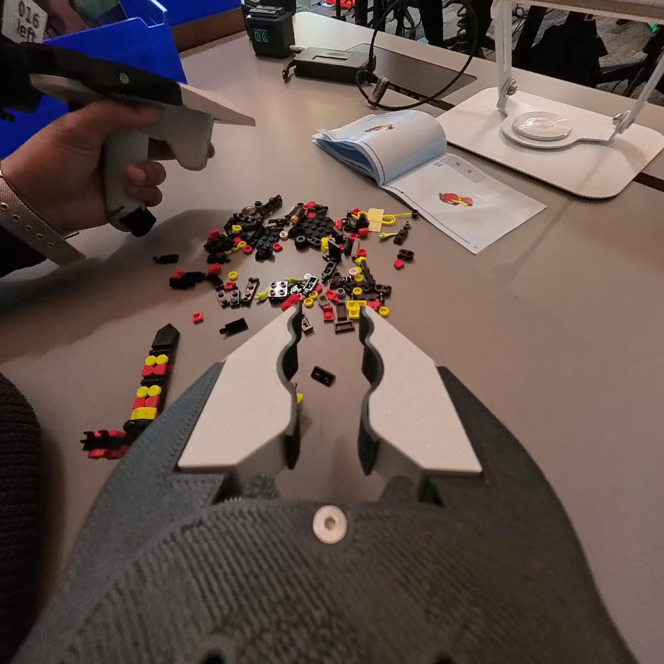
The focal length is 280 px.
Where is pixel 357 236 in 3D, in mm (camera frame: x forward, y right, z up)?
(268, 25, 92)

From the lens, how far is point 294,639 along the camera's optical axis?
0.04 m

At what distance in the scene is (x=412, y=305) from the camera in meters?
0.23

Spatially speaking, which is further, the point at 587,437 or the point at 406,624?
the point at 587,437

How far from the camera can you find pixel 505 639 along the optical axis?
38mm

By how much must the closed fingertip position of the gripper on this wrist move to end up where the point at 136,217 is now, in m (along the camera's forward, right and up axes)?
(0.109, -0.184, 0.094)

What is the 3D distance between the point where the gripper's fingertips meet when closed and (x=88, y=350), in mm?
214

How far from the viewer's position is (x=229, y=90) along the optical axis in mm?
462

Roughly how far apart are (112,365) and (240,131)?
1.172ft

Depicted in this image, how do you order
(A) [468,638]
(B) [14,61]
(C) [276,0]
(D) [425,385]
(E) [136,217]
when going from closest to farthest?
(A) [468,638]
(D) [425,385]
(B) [14,61]
(E) [136,217]
(C) [276,0]

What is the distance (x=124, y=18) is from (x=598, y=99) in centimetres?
66.9

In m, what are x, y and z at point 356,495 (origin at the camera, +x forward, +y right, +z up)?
(0.164, 0.014, -0.096)

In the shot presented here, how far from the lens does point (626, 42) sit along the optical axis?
1.93m

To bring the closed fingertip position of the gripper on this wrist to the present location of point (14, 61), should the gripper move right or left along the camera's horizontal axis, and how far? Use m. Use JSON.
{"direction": "left", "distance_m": 0.214}

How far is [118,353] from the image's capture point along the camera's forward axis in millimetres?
223

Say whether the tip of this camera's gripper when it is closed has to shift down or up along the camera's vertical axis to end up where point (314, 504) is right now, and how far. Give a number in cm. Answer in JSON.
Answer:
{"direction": "down", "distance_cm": 4.7}

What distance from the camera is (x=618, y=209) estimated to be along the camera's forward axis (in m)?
0.27

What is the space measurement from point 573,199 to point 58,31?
0.68 m

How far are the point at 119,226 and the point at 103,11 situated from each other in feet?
1.27

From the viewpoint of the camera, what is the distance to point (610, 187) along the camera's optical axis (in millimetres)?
277

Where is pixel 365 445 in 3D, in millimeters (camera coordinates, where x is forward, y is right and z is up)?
(75, 9, -31)

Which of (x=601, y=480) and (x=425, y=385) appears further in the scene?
(x=601, y=480)

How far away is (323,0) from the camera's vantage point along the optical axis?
8.985 ft

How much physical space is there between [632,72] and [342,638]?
8.618 ft

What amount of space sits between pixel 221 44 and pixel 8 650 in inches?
34.50

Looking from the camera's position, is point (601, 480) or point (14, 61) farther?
point (14, 61)

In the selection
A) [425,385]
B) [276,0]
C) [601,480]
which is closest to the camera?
[425,385]
